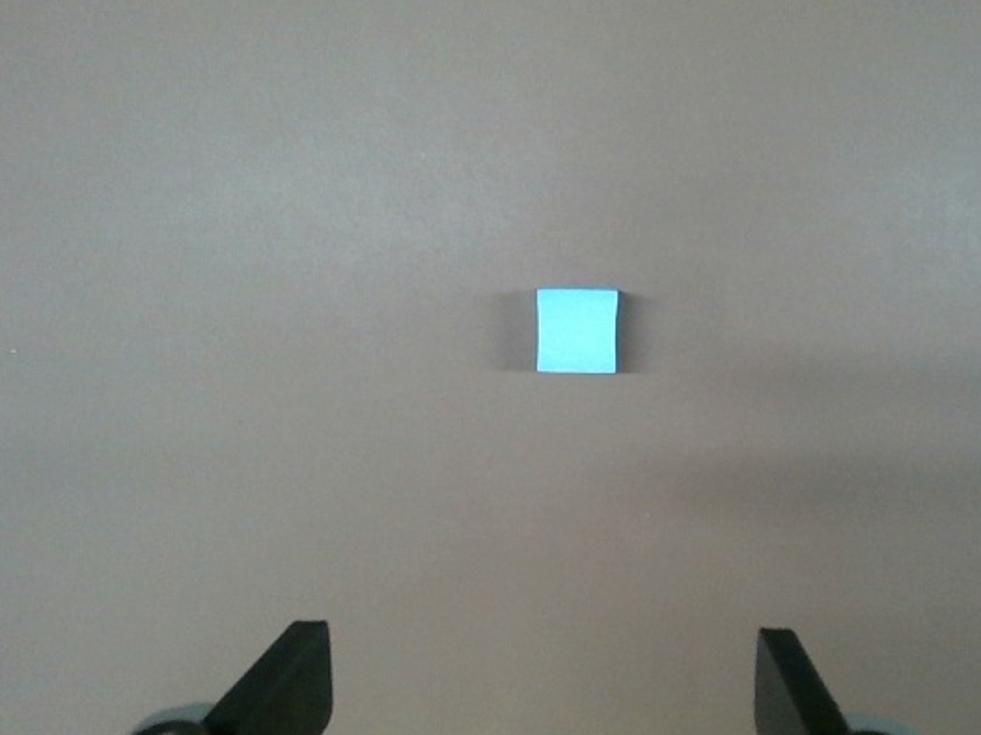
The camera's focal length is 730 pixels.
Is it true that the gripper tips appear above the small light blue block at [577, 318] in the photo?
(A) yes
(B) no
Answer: B
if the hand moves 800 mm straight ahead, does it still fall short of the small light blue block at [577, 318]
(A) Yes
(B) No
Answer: B
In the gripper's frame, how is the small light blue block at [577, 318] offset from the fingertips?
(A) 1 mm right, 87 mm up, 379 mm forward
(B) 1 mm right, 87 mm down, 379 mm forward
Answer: A
